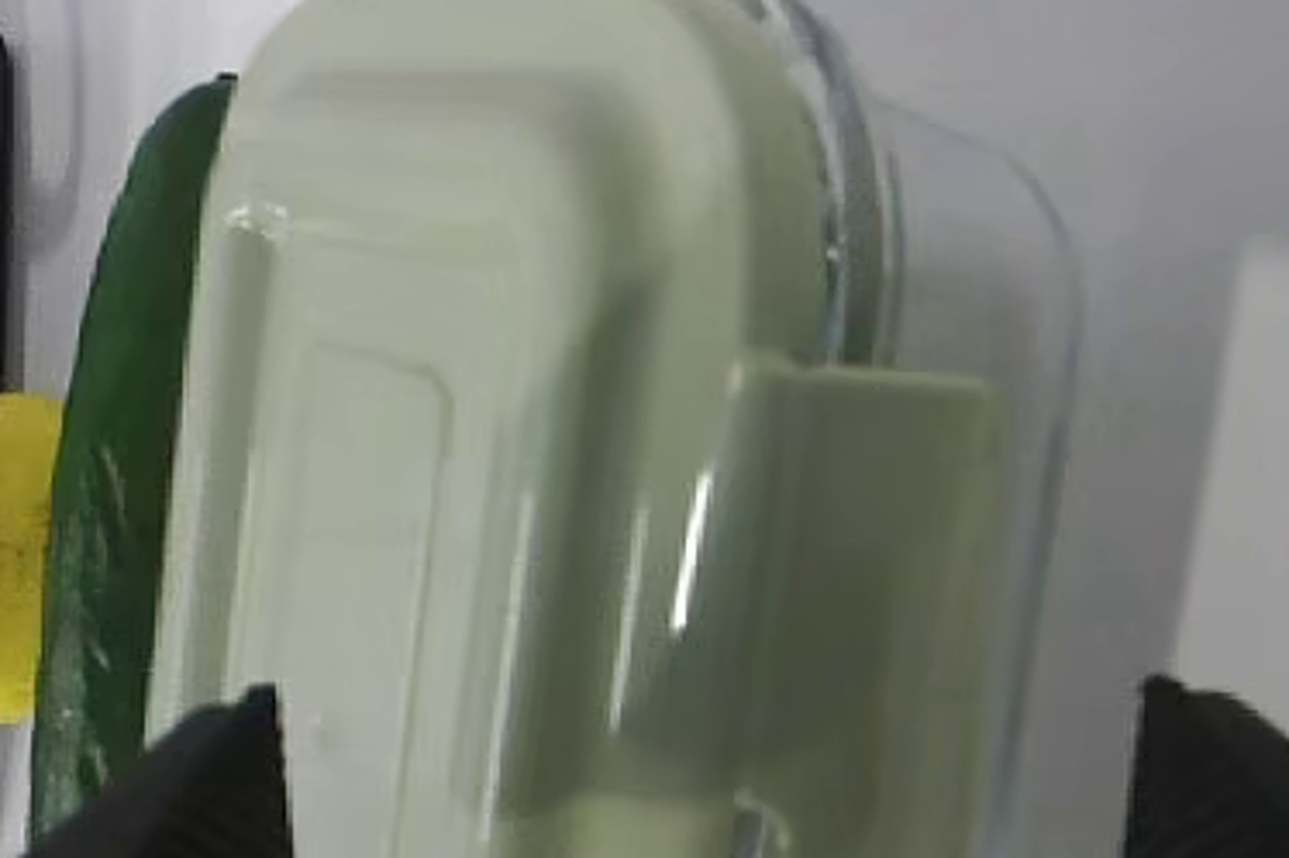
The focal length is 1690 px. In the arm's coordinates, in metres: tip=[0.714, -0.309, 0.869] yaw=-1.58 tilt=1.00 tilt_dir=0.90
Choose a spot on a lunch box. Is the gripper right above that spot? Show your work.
Lunch box: pixel (608, 580)
Going straight down, the gripper lands at: (803, 792)
Error right in the image ≈ -0.011 m
Error up in the image ≈ 0.017 m
Image right, in the arm's axes = (cos(yaw), sin(yaw)) = (cos(-1.58), sin(-1.58)) = (-0.009, -1.000)
Image up, in the arm's axes = (-sin(yaw), cos(yaw)) = (1.000, -0.009)
Move = error right × image right + error up × image up = -0.011 × (-0.009, -1.000) + 0.017 × (1.000, -0.009) = (0.017, 0.011) m
Target = tip + move = (0.714, -0.309) + (0.017, 0.011) = (0.731, -0.298) m
Length of the move = √(0.017² + 0.011²) = 0.02025 m
Lined up (within 0.02 m)? 0.02025 ≥ 0.02, so no
